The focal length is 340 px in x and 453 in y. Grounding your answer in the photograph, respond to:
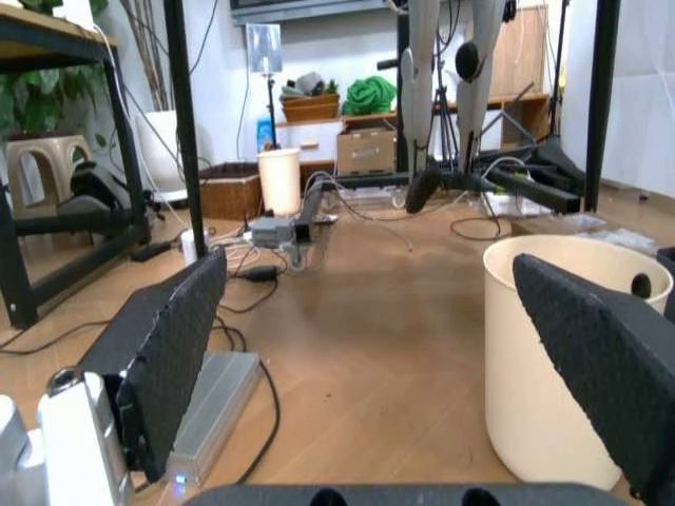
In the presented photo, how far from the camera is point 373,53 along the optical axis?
7.967 ft

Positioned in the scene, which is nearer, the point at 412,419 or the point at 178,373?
the point at 178,373

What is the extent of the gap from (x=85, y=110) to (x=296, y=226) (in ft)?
7.216

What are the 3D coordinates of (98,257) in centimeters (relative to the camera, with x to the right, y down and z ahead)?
(-99.0, 1.5, 140.5)

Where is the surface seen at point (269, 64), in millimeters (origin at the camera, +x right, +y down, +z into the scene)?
(-400, -848, 2043)

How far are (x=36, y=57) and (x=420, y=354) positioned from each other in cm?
171.7

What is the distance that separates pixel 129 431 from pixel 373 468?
0.560 m

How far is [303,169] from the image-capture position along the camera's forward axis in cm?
233.8

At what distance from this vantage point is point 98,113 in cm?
246.5

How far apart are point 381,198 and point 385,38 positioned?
100.5 centimetres

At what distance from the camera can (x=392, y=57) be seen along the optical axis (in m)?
2.422

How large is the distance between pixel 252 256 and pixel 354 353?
745 millimetres

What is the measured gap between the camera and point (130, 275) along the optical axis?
1.399 metres

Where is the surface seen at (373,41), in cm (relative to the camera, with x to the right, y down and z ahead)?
(26.8, -112.4, 241.1)

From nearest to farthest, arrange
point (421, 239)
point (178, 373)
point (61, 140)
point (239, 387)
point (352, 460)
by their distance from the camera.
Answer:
point (178, 373), point (352, 460), point (239, 387), point (421, 239), point (61, 140)

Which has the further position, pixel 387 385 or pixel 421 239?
pixel 421 239

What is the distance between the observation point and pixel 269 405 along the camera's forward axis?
28.02 inches

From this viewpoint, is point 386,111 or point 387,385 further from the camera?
point 386,111

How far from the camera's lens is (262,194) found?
80.25 inches

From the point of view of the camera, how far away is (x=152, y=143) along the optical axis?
221.5 cm

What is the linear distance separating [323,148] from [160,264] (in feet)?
3.923

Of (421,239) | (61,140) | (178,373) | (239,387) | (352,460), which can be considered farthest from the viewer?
(61,140)

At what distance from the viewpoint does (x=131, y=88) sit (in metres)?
2.607
